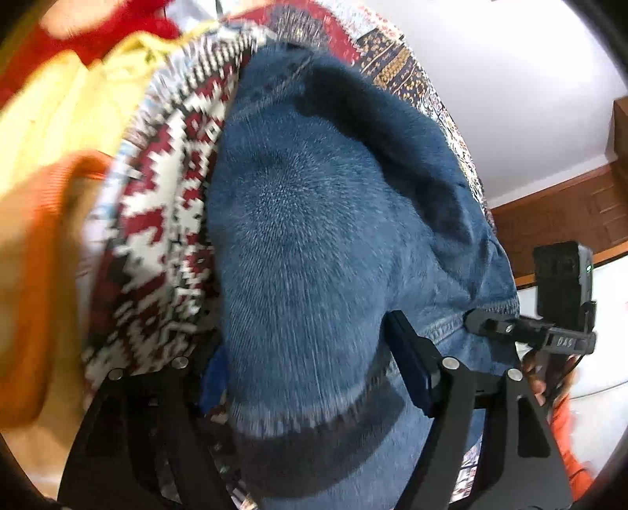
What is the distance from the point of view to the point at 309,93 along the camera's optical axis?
92mm

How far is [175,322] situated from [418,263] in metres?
0.13

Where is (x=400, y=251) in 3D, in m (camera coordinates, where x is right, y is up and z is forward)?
(0.039, 0.000, 0.103)

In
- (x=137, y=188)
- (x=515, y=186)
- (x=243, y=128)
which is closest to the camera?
(x=137, y=188)

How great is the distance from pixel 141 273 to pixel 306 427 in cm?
8.5

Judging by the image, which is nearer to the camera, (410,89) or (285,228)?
(285,228)

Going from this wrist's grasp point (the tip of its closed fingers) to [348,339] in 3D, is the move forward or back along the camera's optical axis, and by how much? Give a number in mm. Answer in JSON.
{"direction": "back", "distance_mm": 50}

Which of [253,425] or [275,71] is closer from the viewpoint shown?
[253,425]

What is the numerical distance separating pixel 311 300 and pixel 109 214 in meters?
0.08

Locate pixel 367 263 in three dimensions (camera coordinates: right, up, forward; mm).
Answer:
(20, -4, 88)

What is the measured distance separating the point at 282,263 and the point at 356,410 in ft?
0.22

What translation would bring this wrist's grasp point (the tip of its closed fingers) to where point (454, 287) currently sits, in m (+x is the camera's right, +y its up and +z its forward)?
(0.090, 0.013, 0.002)

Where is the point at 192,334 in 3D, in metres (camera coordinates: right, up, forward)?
(-0.069, -0.047, 0.119)

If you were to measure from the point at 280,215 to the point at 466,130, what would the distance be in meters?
1.82

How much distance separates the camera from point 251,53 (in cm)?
11.7

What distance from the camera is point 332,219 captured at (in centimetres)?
8.5

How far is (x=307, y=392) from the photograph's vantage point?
0.07 metres

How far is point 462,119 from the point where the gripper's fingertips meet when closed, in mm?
1745

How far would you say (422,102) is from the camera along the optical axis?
15.82 inches

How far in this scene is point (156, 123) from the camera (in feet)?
0.24

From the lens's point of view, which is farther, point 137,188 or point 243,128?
point 243,128

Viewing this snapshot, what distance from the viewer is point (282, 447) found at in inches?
2.73

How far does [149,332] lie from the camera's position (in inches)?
3.34

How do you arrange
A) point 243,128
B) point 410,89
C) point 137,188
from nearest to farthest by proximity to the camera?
point 137,188, point 243,128, point 410,89

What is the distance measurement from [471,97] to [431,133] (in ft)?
5.27

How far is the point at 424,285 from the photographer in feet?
0.39

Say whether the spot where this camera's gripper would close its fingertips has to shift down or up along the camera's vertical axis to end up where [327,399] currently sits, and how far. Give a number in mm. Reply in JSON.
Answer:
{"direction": "down", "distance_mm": 19}
